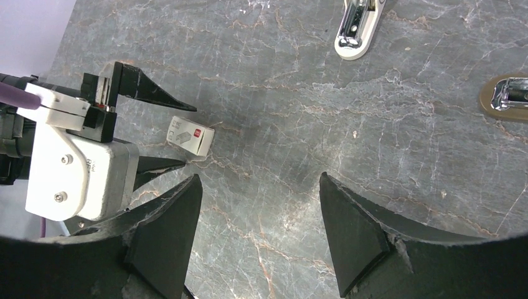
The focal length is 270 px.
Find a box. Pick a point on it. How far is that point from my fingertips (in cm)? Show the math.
Where the fingertips would meet: at (259, 180), depth: about 15.0 cm
Box: at (191, 136), depth: about 28.8 cm
Ahead = object depth - fingertip depth = 28.8 - 15.0 = 13.8 cm
Right of the fingertips: about -7.5 cm
Down from the fingertips: about -3.1 cm
Straight-line distance = sqrt(ahead^2 + right^2 + down^2) = sqrt(13.8^2 + (-7.5)^2 + (-3.1)^2) = 16.0 cm
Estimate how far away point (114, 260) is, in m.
0.06
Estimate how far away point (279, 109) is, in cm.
25.4
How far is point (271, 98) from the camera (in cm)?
26.1
